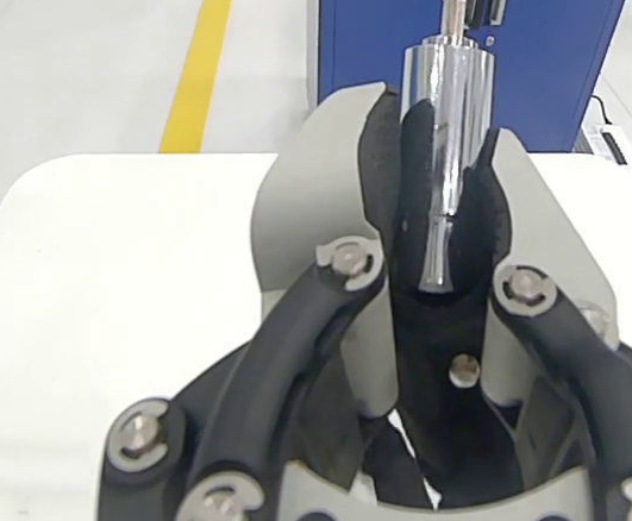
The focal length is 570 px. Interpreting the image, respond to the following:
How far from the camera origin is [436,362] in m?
0.114

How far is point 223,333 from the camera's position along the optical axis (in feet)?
1.487

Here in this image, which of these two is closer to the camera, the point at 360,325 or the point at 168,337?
the point at 360,325

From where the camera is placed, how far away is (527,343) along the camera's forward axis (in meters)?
0.078

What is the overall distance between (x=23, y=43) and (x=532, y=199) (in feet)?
6.805

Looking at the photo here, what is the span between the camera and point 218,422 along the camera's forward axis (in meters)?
0.075

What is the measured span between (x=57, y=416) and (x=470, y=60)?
1.272 feet

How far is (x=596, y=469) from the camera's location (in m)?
0.064

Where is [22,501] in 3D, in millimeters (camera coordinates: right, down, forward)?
(-151, 123, 353)

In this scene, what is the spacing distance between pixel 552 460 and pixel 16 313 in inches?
18.11

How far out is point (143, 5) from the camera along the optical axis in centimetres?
201.2

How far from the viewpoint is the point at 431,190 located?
0.107m

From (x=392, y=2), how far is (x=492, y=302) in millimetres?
1028

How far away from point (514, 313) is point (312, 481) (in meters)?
0.033

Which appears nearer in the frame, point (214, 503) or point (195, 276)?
point (214, 503)

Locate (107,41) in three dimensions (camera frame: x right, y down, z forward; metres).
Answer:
(-0.663, -0.690, 1.853)

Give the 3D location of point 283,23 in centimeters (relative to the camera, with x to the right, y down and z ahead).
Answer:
(-12.8, -82.8, 196.2)

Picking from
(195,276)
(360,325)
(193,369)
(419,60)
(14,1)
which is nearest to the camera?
(360,325)

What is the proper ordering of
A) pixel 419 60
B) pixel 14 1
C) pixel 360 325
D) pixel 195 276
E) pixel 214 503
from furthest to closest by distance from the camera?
1. pixel 14 1
2. pixel 195 276
3. pixel 419 60
4. pixel 360 325
5. pixel 214 503

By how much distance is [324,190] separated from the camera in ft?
0.315

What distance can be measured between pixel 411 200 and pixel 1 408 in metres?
0.393

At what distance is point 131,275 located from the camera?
1.604 ft

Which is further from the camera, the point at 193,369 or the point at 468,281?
the point at 193,369
